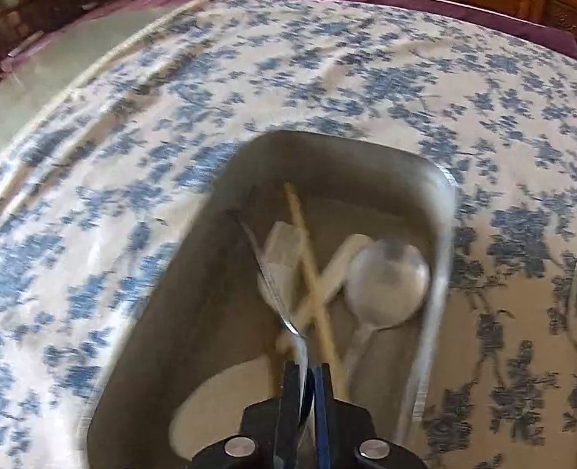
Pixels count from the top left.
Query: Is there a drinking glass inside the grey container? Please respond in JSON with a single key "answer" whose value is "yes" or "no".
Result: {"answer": "no"}
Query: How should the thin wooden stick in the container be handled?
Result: Grip it gently to avoid snapping it.
Query: What's the camera depth reading for the surface at column 305, row 189 in millimeters? A rough figure will do. Answer in JSON.
Result: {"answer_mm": 243}
Query: How distant is the spot at column 283, row 250 from the spot at column 386, row 283 in millimeters? A rough figure will do. Answer in JSON.
Result: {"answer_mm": 59}
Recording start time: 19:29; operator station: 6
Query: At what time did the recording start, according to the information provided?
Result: 19:29
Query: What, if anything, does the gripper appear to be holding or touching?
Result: A thin, shiny metal utensil
Query: Given the surface at column 185, row 270 and the spot at column 283, row 250, return the one closer to the camera. Answer in JSON.
Result: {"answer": "surface at column 185, row 270"}
